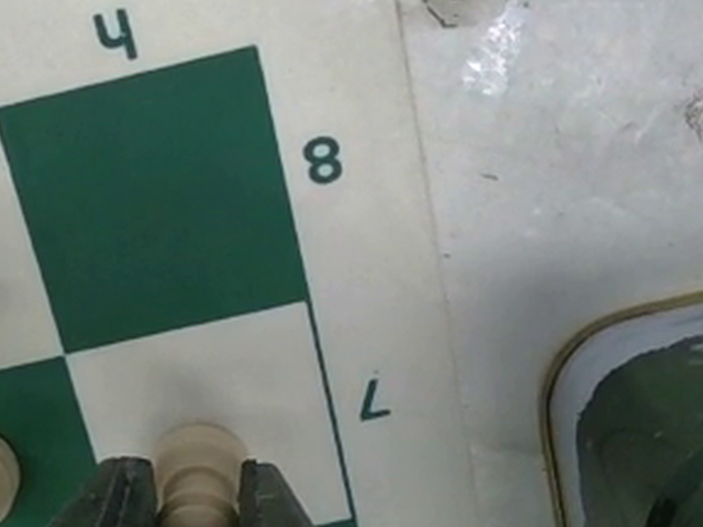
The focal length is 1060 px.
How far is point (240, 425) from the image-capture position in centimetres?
16.1

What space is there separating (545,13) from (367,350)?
0.053m

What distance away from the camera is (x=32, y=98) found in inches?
5.66

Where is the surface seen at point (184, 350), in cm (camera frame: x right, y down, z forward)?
(-2.5, 1.3, 15.6)

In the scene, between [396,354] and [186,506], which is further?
[396,354]

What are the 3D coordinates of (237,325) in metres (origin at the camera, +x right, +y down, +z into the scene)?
(-0.017, 0.009, 0.156)

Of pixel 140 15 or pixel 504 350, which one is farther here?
pixel 504 350

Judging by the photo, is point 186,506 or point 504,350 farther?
point 504,350

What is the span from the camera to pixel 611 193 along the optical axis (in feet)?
0.519

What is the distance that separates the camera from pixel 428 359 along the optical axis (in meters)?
0.161

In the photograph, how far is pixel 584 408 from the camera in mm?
152

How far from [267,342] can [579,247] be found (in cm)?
4.8

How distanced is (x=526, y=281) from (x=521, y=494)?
35mm

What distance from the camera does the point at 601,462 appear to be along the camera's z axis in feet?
0.469

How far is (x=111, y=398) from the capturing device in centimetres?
15.7

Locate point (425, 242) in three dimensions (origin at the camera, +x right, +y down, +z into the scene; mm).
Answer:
(10, -3, 156)

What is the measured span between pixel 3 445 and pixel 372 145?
0.071 m

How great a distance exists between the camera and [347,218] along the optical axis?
0.505 feet

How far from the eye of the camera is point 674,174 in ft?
0.520

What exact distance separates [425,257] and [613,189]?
28 millimetres

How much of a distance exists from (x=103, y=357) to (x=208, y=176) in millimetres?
31
